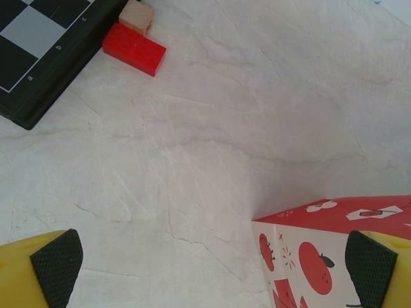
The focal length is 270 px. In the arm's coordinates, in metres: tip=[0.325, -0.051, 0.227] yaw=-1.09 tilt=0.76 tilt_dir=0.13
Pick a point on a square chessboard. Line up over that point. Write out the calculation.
Square chessboard: at (43, 39)
Where the gripper would land: (151, 224)
Gap right in the picture: about -0.114 m
Gap up in the picture: about 0.171 m
Picture right, in the arm's axes = (cos(yaw), sin(yaw)) = (cos(-1.09), sin(-1.09)) = (0.462, -0.887)
Picture up, in the arm's axes = (-sin(yaw), cos(yaw)) = (0.887, 0.462)
Move = gap right * picture right + gap up * picture up = -0.114 * (0.462, -0.887) + 0.171 * (0.887, 0.462) = (0.099, 0.180) m
Target = tip + move = (0.325, -0.051) + (0.099, 0.180) = (0.424, 0.129) m
Distance to move = sqrt(0.099^2 + 0.180^2) = 0.205 m
Lined up already (within 0.02 m)? 0.205 >= 0.02, so no
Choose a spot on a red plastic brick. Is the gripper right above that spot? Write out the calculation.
Red plastic brick: at (134, 50)
Where the gripper would land: (151, 224)
Gap right in the picture: about -0.031 m
Gap up in the picture: about 0.187 m
Picture right, in the arm's axes = (cos(yaw), sin(yaw)) = (cos(-1.09), sin(-1.09)) = (0.462, -0.887)
Picture up, in the arm's axes = (-sin(yaw), cos(yaw)) = (0.887, 0.462)
Move = gap right * picture right + gap up * picture up = -0.031 * (0.462, -0.887) + 0.187 * (0.887, 0.462) = (0.152, 0.114) m
Target = tip + move = (0.325, -0.051) + (0.152, 0.114) = (0.477, 0.063) m
Distance to move = sqrt(0.152^2 + 0.114^2) = 0.190 m
Lined up (within 0.02 m)? 0.190 >= 0.02, so no
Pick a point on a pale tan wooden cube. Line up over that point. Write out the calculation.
Pale tan wooden cube: at (136, 16)
Where the gripper would land: (151, 224)
Gap right in the picture: about -0.031 m
Gap up in the picture: about 0.221 m
Picture right, in the arm's axes = (cos(yaw), sin(yaw)) = (cos(-1.09), sin(-1.09)) = (0.462, -0.887)
Picture up, in the arm's axes = (-sin(yaw), cos(yaw)) = (0.887, 0.462)
Move = gap right * picture right + gap up * picture up = -0.031 * (0.462, -0.887) + 0.221 * (0.887, 0.462) = (0.182, 0.130) m
Target = tip + move = (0.325, -0.051) + (0.182, 0.130) = (0.507, 0.079) m
Distance to move = sqrt(0.182^2 + 0.130^2) = 0.224 m
Lined up already (within 0.02 m)? 0.224 >= 0.02, so no
